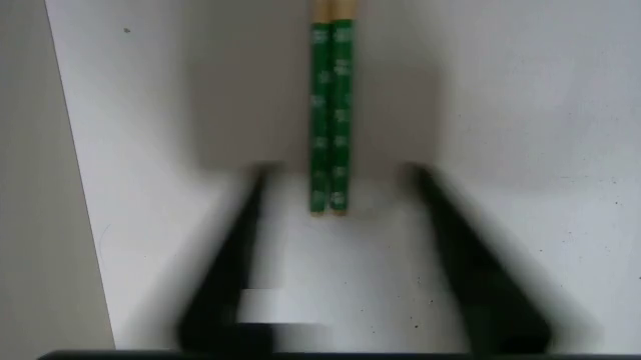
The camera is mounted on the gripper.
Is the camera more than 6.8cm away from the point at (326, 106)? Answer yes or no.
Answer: yes
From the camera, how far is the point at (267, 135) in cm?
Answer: 13.5
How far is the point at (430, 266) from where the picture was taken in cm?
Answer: 15.3
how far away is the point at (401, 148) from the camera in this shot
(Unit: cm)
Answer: 13.7
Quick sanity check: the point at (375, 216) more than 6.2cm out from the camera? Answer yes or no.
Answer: yes
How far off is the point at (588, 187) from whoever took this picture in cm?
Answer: 14.0
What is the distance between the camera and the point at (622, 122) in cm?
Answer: 13.3
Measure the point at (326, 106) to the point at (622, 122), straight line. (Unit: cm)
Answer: 12.2
